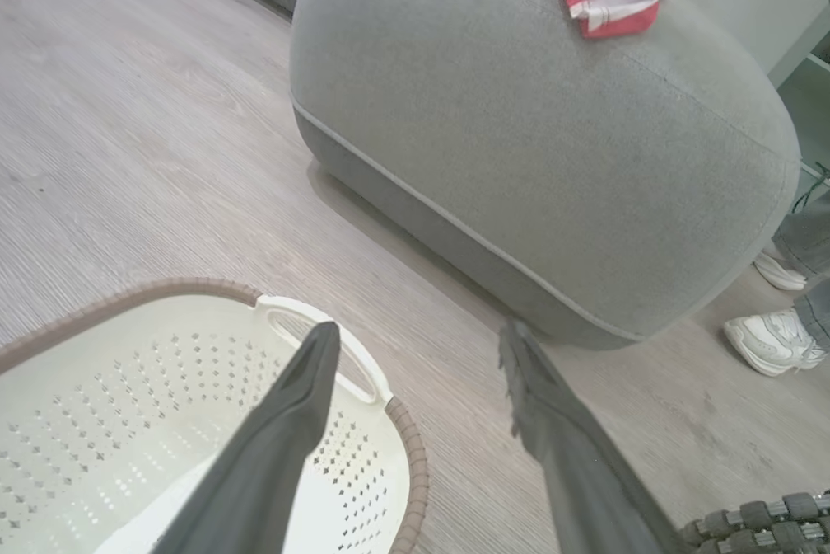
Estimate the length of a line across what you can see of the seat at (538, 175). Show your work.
Real size ≈ 52.7 cm
Endpoints: (332, 175), (798, 175)
Size in the image = 798 - 332 = 466 px
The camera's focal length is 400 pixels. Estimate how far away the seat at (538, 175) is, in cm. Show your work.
Depth = focal length * real size / size in the image = 400 * 52.7 / 466 = 45.2 cm
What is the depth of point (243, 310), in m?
0.29
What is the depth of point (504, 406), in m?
0.49
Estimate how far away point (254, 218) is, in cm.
54.3
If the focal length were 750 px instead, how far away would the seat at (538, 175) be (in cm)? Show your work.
Depth = focal length * real size / size in the image = 750 * 52.7 / 466 = 84.8 cm
